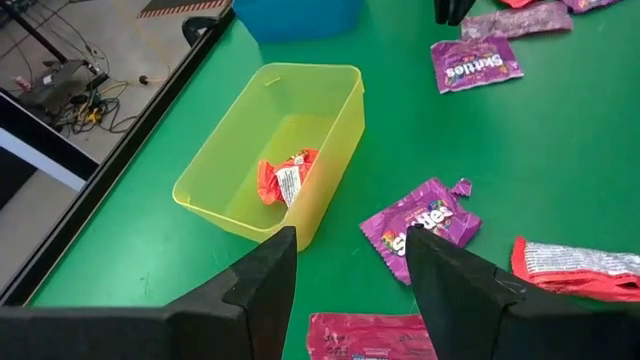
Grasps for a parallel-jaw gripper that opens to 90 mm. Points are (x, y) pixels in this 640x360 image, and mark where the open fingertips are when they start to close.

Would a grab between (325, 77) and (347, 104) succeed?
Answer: No

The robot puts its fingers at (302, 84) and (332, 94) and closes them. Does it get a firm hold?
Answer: No

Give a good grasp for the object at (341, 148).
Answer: [[315, 152], [361, 164]]

